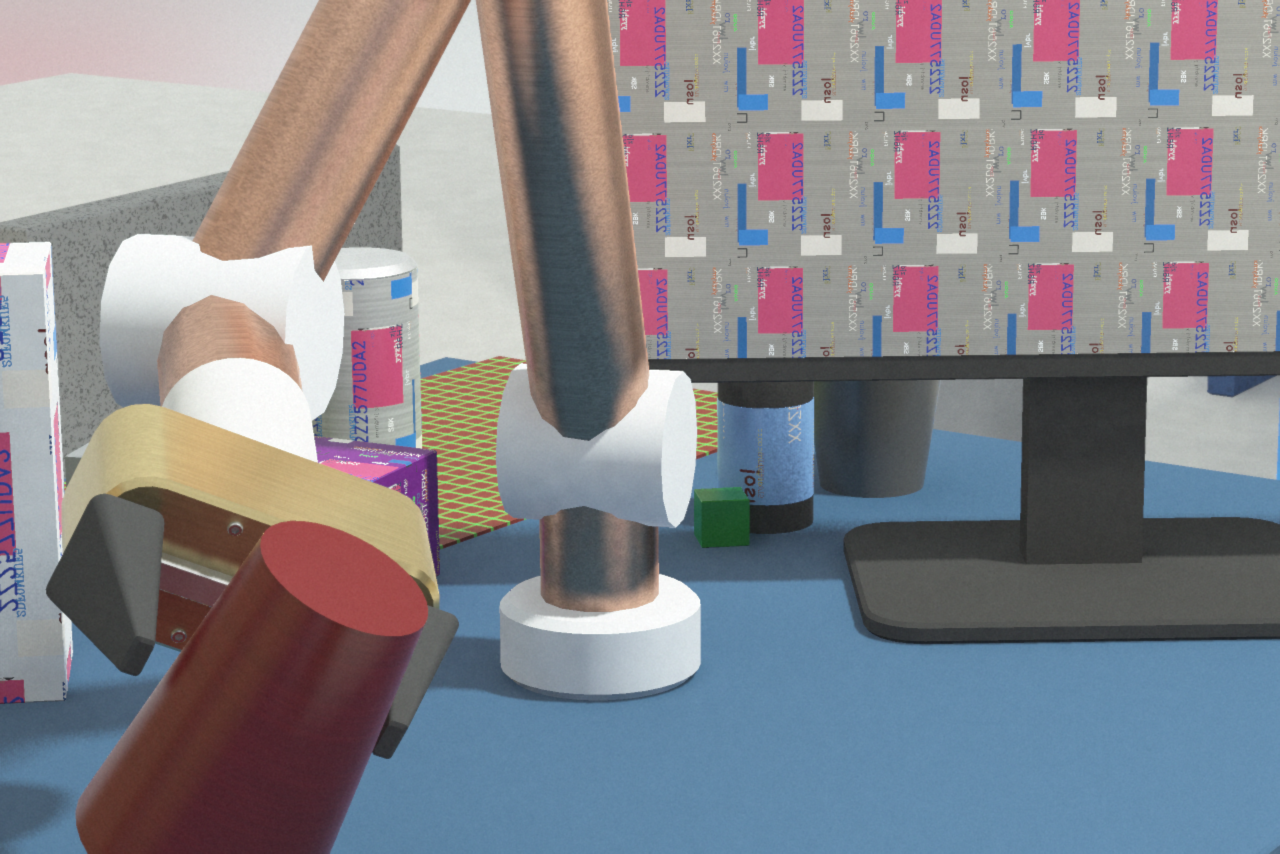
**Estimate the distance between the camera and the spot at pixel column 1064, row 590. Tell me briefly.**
Close to 1.5 metres.

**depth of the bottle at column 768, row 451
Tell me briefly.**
About 1.7 metres.

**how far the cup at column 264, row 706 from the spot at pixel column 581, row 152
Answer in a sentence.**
It's about 0.4 metres.

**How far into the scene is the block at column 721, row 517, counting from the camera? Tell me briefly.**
Approximately 1.6 metres.

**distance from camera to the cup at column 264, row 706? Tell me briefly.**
Estimated at 1.0 metres.

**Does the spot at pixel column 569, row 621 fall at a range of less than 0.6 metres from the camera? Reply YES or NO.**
NO

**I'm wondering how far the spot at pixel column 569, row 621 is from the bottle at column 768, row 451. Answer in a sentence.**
They're about 0.3 metres apart.

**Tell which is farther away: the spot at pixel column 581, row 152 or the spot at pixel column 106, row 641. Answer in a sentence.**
The spot at pixel column 581, row 152 is the farther one.

